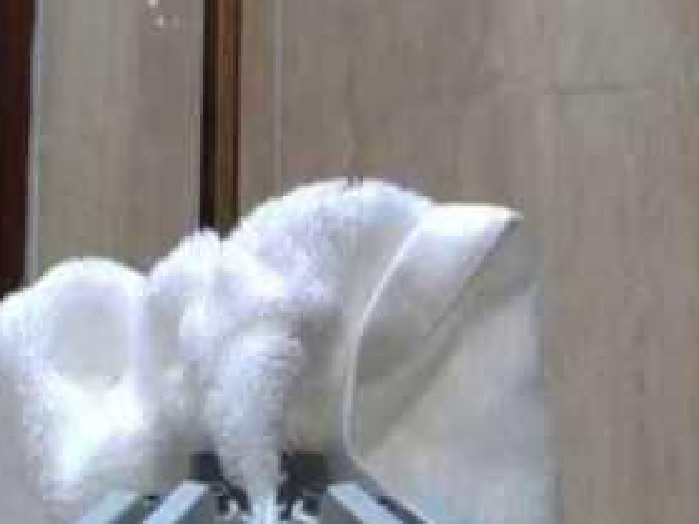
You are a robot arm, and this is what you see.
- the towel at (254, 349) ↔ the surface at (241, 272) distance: 0.7 inches.
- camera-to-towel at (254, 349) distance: 7.3 inches.
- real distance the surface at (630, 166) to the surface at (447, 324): 19.7 inches.
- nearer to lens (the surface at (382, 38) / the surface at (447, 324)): The surface at (447, 324).
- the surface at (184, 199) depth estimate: 33.9 inches.
